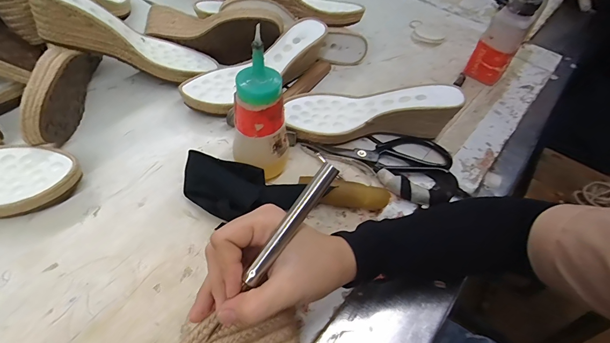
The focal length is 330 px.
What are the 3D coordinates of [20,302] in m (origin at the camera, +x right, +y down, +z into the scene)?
(-0.254, 0.117, 0.294)

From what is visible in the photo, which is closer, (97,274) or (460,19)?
(97,274)

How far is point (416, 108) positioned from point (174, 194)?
1.012 ft

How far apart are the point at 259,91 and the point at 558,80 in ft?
1.96

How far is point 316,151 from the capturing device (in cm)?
42.8

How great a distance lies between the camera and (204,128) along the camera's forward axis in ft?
1.47

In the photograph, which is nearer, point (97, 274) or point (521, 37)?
point (97, 274)

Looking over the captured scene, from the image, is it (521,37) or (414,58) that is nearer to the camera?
(521,37)

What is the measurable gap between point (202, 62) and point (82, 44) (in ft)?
0.50

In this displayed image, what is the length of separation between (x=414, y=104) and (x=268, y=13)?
25.1 centimetres

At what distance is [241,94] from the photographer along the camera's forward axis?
316 mm

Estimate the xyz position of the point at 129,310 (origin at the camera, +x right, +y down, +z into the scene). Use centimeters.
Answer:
(-15.7, 12.5, 29.5)

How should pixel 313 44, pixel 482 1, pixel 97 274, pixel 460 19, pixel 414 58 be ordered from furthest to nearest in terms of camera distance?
pixel 482 1 → pixel 460 19 → pixel 414 58 → pixel 313 44 → pixel 97 274

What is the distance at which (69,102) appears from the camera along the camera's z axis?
40.1 centimetres

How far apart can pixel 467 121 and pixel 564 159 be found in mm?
436

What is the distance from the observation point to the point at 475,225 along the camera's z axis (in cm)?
33.5

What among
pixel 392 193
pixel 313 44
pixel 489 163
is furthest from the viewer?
pixel 313 44

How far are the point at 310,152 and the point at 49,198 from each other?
29.0cm

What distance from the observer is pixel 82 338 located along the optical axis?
27.8cm

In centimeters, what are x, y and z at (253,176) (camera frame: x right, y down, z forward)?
(-5.6, 0.6, 35.7)

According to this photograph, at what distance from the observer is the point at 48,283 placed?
0.30 m

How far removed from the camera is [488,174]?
44.5cm

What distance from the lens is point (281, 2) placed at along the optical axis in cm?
54.2
